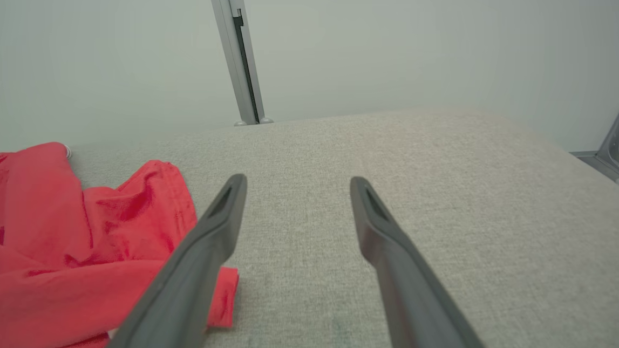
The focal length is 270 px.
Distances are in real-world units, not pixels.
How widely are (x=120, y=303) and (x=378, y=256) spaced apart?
0.16m

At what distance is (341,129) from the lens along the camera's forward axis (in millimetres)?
358

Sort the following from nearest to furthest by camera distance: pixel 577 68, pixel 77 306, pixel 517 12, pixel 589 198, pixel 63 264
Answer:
pixel 77 306 < pixel 63 264 < pixel 589 198 < pixel 517 12 < pixel 577 68

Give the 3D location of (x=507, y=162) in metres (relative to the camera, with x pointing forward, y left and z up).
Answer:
(0.268, -0.199, 0.012)

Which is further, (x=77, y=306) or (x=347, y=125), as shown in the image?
(x=347, y=125)

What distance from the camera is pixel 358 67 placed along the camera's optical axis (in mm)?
623

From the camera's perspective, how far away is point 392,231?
0.08m

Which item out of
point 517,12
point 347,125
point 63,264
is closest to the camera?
point 63,264

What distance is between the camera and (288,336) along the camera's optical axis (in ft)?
0.50

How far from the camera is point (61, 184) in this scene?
0.26m

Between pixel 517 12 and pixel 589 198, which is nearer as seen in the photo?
pixel 589 198

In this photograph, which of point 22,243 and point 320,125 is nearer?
point 22,243

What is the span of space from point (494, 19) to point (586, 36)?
0.760ft

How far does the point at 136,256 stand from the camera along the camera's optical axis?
0.603ft

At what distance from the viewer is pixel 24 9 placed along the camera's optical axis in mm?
528

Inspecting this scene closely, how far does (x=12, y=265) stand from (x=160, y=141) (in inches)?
9.08

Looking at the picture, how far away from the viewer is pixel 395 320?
0.07 meters

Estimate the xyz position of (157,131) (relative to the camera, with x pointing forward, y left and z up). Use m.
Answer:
(0.708, 0.416, 0.116)

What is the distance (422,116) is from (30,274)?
16.94 inches

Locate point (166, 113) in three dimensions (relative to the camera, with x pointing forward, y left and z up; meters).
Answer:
(0.679, 0.376, 0.161)

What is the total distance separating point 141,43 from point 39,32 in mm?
245

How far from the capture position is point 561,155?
0.28 meters

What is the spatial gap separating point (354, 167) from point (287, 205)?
85 millimetres
